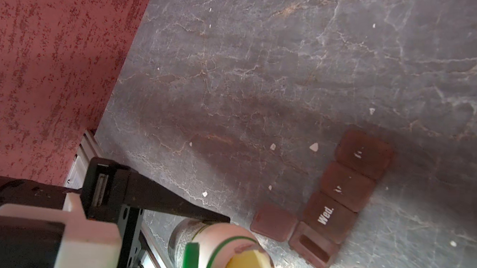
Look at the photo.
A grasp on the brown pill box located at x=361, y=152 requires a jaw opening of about 2.8 centimeters.
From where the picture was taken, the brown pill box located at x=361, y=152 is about 19.9 centimeters away.
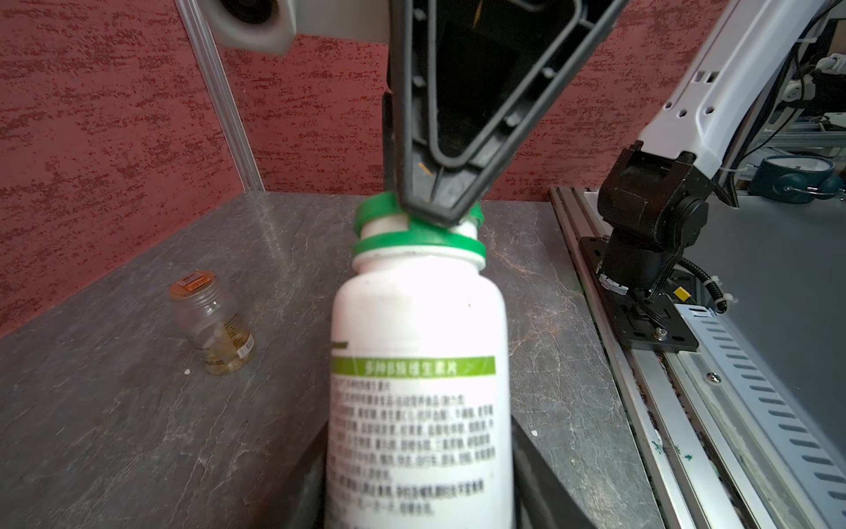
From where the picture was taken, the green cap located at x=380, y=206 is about 8.0 centimeters away.
